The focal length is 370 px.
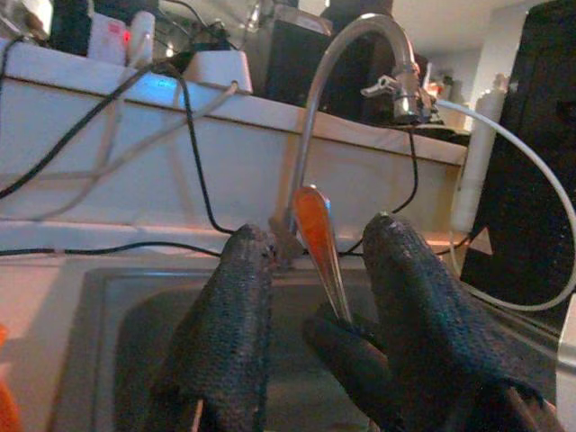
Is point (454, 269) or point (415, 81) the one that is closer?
point (415, 81)

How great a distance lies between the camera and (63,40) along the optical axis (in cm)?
42.4

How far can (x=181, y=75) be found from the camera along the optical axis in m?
0.453

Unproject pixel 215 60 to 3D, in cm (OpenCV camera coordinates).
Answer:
(-9.6, -19.9, 44.5)

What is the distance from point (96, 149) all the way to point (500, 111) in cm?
58.0

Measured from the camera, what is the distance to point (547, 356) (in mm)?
429

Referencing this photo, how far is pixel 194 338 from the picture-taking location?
0.062 meters

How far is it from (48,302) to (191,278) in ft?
0.496

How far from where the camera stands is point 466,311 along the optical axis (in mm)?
64

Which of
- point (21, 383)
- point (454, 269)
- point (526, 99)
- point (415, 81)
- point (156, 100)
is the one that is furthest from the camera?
point (454, 269)

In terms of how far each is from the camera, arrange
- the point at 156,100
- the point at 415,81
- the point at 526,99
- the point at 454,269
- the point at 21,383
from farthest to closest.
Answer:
the point at 454,269
the point at 526,99
the point at 156,100
the point at 415,81
the point at 21,383

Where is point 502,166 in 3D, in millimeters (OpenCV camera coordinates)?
(324, -83, 549)

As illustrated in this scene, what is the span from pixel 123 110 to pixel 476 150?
52.5 centimetres

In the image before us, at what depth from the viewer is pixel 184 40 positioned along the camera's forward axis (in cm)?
51.2

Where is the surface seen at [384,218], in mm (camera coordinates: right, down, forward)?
(25, 0, 98)

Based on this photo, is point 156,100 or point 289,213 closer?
point 156,100

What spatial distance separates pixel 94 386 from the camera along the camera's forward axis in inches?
9.78

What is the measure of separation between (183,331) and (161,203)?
1.509 feet

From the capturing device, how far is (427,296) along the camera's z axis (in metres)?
0.068

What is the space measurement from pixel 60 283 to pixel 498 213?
598 millimetres

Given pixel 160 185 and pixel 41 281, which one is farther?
pixel 160 185

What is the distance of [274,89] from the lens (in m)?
0.597
